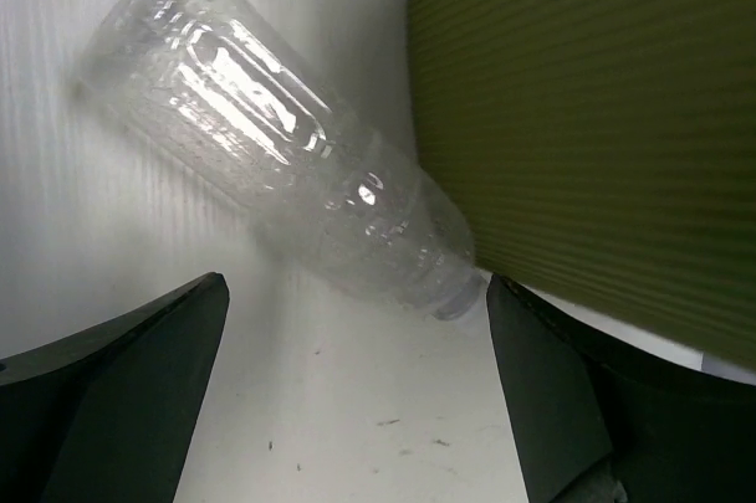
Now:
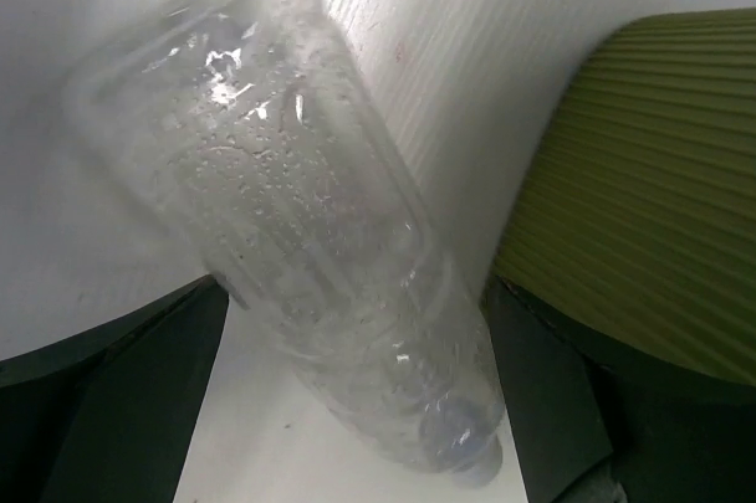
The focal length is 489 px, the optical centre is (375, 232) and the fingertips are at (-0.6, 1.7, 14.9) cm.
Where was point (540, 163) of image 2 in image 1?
[417, 81]
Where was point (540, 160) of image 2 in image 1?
[416, 78]
